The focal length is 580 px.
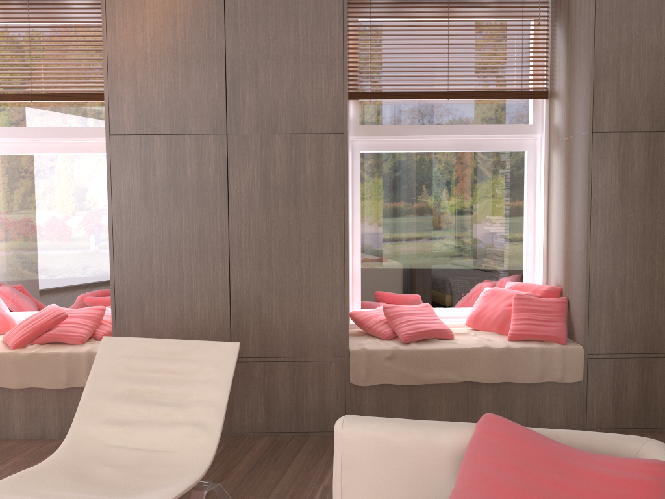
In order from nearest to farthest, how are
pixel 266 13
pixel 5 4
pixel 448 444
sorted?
pixel 448 444 < pixel 266 13 < pixel 5 4

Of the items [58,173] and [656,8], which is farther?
[58,173]

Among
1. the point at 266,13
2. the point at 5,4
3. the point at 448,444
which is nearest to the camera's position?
the point at 448,444

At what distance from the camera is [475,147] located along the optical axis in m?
4.06

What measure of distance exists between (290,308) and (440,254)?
1286 mm

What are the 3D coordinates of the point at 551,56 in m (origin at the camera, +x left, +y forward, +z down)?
(-1.49, 3.91, -1.31)

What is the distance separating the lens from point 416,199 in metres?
4.10

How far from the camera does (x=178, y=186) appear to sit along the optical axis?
3.36 m

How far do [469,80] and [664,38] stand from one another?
1152mm

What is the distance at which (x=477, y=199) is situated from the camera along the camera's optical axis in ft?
13.5

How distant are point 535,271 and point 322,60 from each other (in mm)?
2110

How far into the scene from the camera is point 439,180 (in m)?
4.09

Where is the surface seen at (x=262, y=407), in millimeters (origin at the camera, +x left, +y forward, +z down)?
(419, 3453, 944)

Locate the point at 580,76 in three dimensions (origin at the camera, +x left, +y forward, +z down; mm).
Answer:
(-1493, 3461, -1040)

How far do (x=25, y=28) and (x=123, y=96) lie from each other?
125 centimetres

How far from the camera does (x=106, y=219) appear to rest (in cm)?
409

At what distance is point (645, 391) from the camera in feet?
11.4

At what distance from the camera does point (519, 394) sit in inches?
136

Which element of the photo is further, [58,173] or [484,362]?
[58,173]

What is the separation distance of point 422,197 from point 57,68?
264 cm

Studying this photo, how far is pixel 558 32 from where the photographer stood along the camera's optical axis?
3782 mm

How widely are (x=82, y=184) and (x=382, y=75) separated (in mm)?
2231
